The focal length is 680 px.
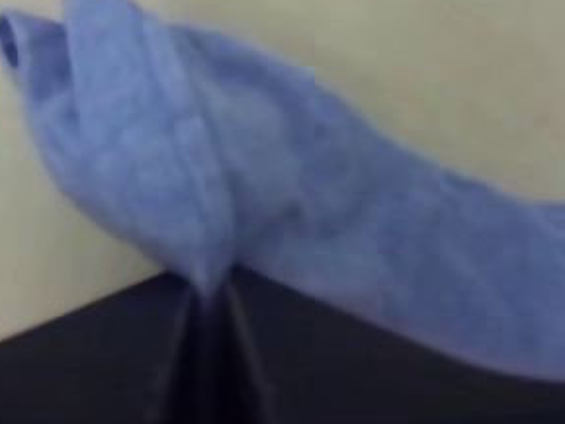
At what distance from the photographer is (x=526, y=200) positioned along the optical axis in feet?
0.793

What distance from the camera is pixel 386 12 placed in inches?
9.71

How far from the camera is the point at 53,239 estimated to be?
196 mm

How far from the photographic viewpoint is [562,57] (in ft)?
0.878

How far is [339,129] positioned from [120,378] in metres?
0.164

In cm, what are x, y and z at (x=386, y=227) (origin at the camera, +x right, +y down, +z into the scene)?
(3.4, 0.6, 21.9)

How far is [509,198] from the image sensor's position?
23.6cm

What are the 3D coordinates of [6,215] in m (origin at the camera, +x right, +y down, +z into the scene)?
(-0.083, 0.003, 0.193)

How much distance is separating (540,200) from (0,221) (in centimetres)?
19.2

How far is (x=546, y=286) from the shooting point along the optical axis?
23.2 centimetres

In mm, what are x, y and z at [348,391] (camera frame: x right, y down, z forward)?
(6, 16, 57)

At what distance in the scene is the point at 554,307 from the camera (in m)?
0.232

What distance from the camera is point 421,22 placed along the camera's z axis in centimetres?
25.0

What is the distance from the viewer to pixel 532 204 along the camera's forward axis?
0.241m
